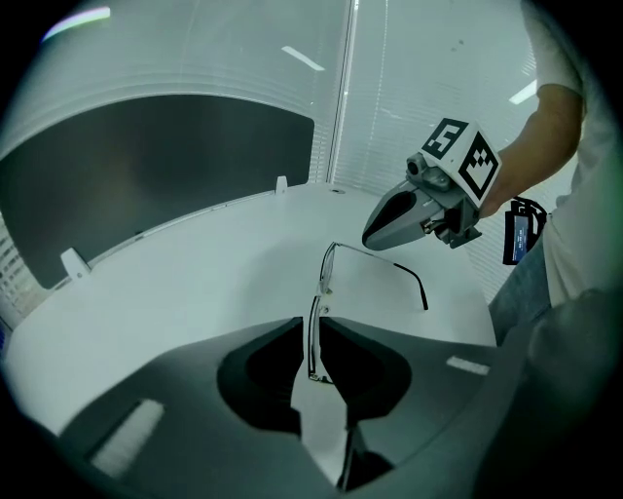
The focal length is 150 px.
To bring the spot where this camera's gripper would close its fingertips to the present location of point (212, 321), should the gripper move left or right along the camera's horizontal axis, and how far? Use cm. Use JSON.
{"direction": "left", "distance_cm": 11.0}

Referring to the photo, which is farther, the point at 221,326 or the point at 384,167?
the point at 384,167

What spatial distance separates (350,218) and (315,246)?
161 millimetres

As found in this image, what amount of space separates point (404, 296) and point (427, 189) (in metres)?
0.143

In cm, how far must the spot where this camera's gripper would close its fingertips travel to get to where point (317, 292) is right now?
6.3

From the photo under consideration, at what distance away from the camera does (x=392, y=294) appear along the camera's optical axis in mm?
180

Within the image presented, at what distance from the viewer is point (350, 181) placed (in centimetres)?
66.9

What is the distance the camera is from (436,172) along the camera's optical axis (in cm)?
12.9

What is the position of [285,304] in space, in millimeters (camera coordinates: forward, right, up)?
(155, -30, -64)

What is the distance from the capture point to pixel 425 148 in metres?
0.132

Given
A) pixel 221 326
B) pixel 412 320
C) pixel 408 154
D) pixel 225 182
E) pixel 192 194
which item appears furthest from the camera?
pixel 408 154

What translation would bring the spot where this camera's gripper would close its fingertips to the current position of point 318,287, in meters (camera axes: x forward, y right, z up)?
(0.069, 0.000, 0.002)

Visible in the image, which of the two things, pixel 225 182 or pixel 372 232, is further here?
pixel 225 182

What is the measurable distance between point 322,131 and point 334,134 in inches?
3.59

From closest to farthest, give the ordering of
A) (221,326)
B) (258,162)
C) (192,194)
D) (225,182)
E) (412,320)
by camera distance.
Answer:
(221,326) → (412,320) → (192,194) → (225,182) → (258,162)

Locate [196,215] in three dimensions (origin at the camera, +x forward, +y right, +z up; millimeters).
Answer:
(281, -266, 71)

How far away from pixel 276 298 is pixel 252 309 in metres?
0.029

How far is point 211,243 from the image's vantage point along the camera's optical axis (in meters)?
0.219

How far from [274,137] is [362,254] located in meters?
0.388

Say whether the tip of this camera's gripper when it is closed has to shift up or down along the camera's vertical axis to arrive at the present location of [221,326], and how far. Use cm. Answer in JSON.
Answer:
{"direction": "down", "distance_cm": 2.5}

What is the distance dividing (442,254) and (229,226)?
477 mm

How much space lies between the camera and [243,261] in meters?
0.198

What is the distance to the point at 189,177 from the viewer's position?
0.760ft

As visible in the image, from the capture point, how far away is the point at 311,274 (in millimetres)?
196

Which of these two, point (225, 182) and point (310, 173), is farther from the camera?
point (310, 173)

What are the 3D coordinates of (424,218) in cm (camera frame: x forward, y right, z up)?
(13.1, 11.8, 3.0)

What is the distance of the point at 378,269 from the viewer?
219 mm
